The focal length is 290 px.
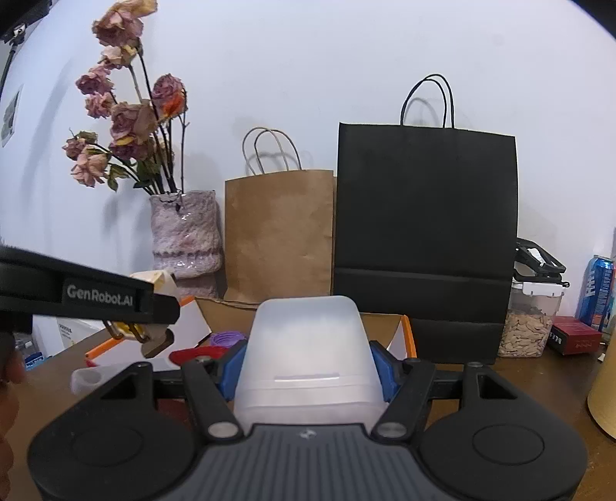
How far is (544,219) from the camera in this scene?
14.75 inches

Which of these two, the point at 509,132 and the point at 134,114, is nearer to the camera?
the point at 134,114

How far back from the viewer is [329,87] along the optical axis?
1.373ft

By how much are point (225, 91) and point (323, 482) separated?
0.612 m

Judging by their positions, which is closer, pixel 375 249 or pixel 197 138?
pixel 375 249

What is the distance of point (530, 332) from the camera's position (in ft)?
1.089

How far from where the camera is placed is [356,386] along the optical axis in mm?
88

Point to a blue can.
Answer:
(599,293)

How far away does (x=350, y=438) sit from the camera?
0.054m

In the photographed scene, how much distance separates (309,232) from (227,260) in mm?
171

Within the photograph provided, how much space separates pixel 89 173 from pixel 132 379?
1.535ft

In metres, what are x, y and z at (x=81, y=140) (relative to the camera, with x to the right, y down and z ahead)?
(-0.476, -0.287, 0.402)

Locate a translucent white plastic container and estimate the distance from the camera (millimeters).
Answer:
(308, 358), 101 millimeters

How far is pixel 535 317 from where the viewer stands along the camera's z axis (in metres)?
0.326

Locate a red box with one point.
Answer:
[574,335]

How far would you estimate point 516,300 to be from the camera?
1.074 ft

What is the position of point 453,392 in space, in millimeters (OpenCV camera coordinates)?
(48, 38, 81)

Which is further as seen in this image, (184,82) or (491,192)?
(184,82)

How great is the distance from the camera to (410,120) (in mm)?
402

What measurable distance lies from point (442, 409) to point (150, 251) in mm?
662
